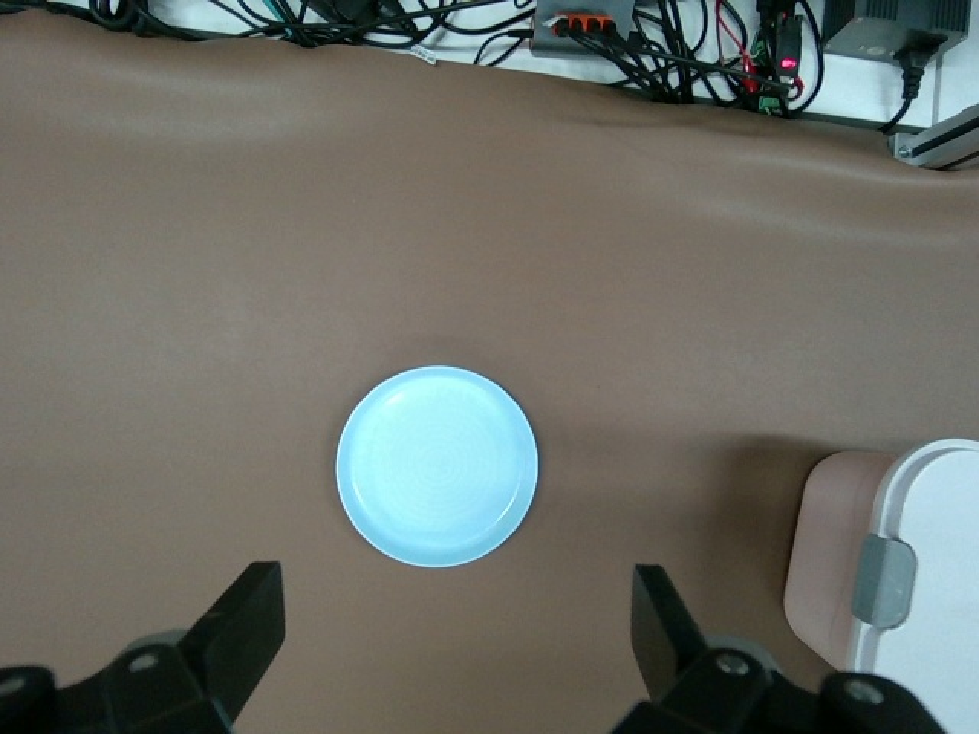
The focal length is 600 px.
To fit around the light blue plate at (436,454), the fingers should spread 7 inches.
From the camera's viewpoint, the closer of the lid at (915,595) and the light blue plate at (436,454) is the lid.
